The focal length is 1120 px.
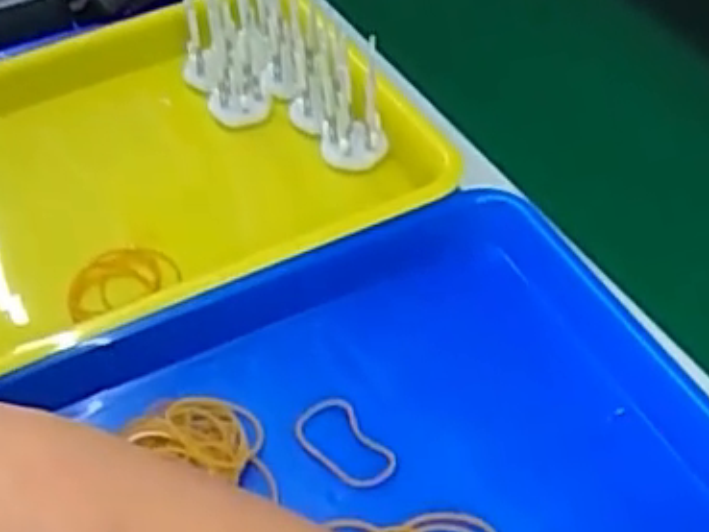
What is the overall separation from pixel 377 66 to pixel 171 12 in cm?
13.9

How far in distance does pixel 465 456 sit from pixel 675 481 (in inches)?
4.03

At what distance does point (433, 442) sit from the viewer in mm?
560

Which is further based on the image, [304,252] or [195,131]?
[195,131]

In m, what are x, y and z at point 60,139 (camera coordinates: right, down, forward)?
(-0.189, -0.081, 0.711)

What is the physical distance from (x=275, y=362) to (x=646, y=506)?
0.192 meters

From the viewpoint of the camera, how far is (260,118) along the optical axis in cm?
68.4

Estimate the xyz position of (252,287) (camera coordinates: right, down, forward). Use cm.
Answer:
(-5.2, 1.1, 57.3)

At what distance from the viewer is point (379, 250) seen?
59.2cm

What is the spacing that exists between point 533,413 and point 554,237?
0.323 feet

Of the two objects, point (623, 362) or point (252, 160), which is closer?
point (623, 362)

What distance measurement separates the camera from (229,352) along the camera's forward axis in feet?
1.859

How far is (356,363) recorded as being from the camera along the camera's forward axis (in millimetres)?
572

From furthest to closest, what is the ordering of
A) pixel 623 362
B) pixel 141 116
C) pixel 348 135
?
1. pixel 141 116
2. pixel 348 135
3. pixel 623 362

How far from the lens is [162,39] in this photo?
2.354 ft

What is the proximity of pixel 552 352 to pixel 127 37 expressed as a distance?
350 mm

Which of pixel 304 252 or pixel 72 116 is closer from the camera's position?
pixel 304 252

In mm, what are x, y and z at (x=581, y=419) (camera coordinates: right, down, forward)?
(109, 74, 544)

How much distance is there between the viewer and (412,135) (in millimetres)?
650

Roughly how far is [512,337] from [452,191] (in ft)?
0.283

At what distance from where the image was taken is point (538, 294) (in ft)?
1.893

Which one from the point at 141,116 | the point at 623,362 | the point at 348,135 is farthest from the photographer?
the point at 141,116

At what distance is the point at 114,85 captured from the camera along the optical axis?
71.5cm
